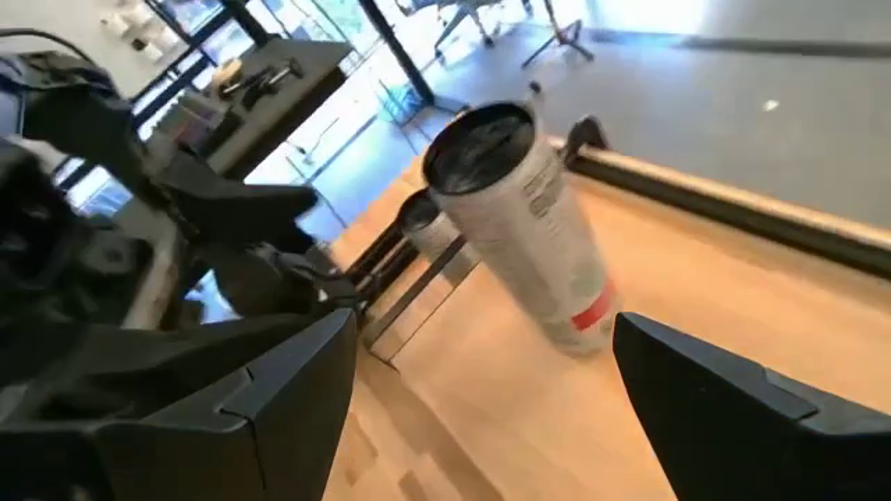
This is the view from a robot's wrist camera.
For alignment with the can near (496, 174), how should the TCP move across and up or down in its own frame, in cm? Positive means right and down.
[0.6, -2.1]
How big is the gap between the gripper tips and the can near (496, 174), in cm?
8.5
